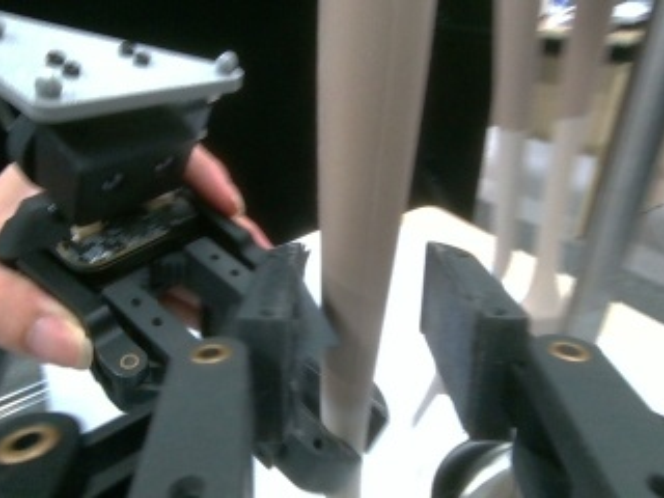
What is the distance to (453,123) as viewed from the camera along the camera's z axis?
4.823 ft

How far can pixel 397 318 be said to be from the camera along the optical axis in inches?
19.62

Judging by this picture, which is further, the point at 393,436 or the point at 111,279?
the point at 393,436

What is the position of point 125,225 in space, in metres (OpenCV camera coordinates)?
(-0.071, -0.008, 0.153)

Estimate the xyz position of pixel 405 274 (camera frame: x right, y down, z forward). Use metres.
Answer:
(0.091, 0.033, 0.564)

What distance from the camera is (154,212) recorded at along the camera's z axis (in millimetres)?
162

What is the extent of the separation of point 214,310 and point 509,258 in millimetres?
142

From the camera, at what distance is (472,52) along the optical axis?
4.559 ft

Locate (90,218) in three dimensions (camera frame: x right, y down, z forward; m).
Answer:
(-0.076, -0.009, 0.139)

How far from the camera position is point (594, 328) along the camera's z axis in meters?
0.21

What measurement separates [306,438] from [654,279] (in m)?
1.79

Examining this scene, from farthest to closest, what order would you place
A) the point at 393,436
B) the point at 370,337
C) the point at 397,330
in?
the point at 397,330 > the point at 393,436 > the point at 370,337

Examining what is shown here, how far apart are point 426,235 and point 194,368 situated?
0.60m

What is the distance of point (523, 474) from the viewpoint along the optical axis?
7.3cm

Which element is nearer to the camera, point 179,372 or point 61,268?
point 179,372

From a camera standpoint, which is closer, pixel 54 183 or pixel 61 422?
pixel 61 422

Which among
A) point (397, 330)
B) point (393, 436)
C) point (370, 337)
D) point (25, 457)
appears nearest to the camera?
point (25, 457)

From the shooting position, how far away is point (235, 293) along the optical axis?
158 mm

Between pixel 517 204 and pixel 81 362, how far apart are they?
0.18 meters

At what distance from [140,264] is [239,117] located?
0.90 meters

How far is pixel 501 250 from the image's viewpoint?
0.718 feet

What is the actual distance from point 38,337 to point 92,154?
0.05m

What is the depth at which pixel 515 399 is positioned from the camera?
0.253 ft
